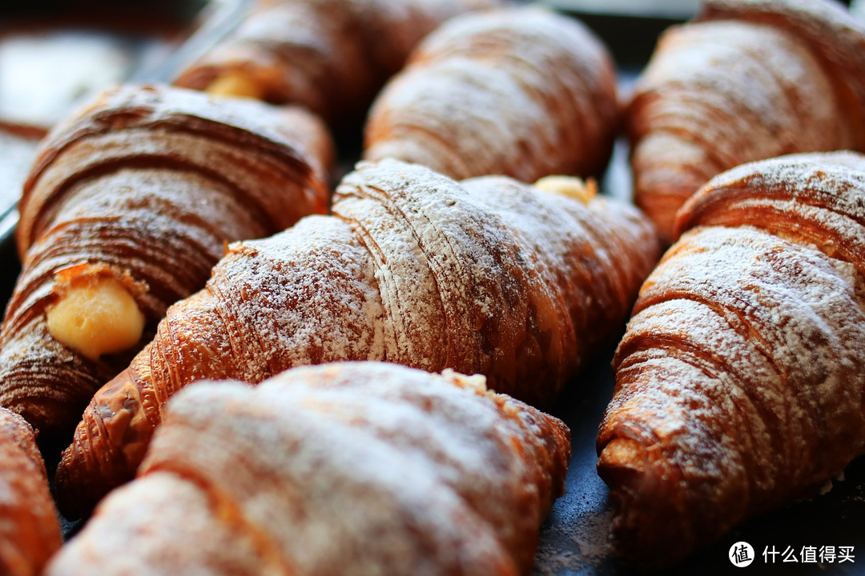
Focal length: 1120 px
The sugar-dusted croissant at x=386, y=302 — how long is it, in mm?
Answer: 135 mm.
